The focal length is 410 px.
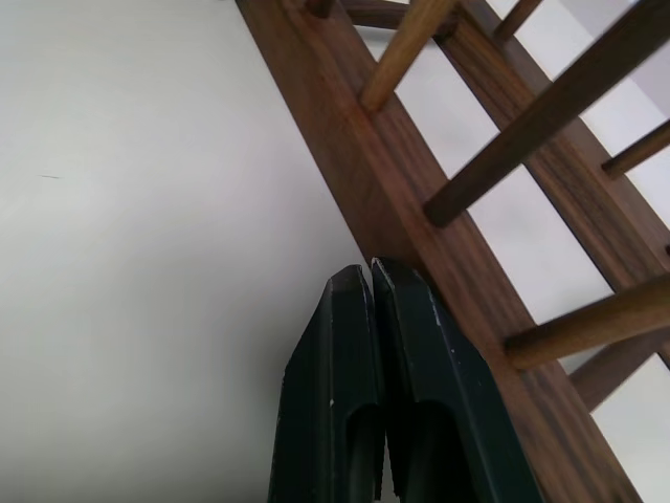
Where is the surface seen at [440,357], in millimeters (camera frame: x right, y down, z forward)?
(17, 16, 63)

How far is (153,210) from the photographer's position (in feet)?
0.315

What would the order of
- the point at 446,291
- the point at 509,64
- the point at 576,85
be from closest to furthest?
the point at 576,85 → the point at 446,291 → the point at 509,64

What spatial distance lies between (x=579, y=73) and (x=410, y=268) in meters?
0.046

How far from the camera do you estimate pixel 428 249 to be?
0.096m

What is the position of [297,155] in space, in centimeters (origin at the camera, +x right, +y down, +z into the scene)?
(-0.9, -2.8, 12.1)

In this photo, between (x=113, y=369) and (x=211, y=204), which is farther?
(x=211, y=204)

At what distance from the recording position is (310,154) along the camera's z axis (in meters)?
0.126

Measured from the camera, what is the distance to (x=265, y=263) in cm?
10.0

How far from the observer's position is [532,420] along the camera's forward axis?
86 millimetres

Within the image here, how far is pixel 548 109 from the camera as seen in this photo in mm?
68

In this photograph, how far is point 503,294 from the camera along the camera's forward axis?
97mm

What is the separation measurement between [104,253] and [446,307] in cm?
7.5

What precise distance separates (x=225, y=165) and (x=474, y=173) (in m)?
0.063

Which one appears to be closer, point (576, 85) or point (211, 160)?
point (576, 85)

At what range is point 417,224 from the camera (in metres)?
0.098

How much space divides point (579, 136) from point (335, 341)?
0.156 m

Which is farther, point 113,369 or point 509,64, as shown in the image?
point 509,64

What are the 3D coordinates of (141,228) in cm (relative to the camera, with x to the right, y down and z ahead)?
(-4.2, -0.5, 9.3)

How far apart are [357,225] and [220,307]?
0.143 feet

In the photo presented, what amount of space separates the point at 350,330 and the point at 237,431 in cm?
3.4

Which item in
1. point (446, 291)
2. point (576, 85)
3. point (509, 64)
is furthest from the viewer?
point (509, 64)

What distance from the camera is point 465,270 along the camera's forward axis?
96mm
